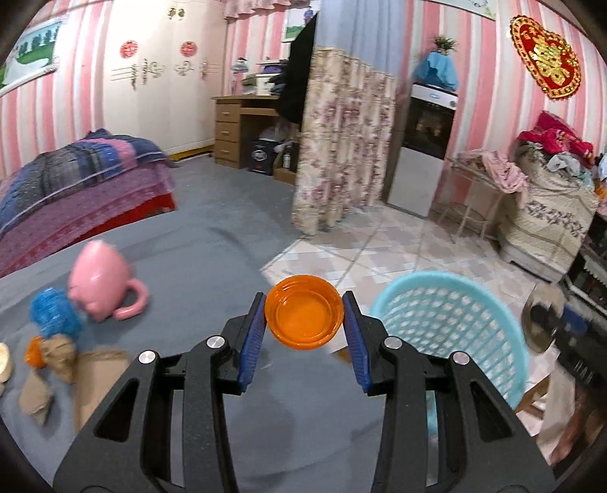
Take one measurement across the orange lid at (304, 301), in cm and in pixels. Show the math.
True span ≈ 3.9 cm
Edges: (304, 274), (304, 350)
Span in the image = 350 − 274 = 76 px
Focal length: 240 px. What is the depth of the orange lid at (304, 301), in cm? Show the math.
Depth = focal length × true span / span in the image = 240 × 3.9 / 76 = 12.3 cm
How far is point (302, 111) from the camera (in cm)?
142.4
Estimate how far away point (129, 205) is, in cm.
92.0
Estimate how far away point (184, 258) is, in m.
0.295
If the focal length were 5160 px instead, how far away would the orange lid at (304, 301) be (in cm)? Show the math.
Depth = focal length × true span / span in the image = 5160 × 3.9 / 76 = 264.8 cm
